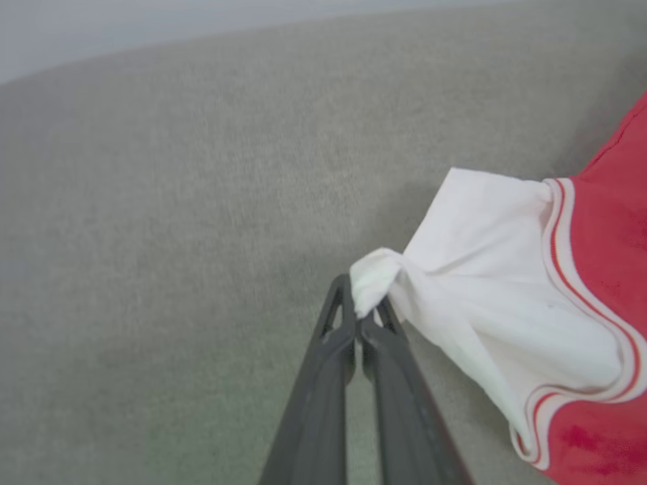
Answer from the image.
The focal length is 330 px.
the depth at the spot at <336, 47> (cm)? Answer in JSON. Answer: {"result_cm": 27.4}
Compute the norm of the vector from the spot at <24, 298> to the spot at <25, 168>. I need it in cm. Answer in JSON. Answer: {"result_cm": 10.2}
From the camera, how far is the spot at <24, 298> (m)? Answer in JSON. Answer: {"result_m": 0.204}
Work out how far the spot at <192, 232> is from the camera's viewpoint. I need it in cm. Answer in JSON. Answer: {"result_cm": 20.9}
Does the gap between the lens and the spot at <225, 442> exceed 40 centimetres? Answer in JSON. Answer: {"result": false}
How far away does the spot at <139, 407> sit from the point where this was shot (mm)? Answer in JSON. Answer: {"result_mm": 175}
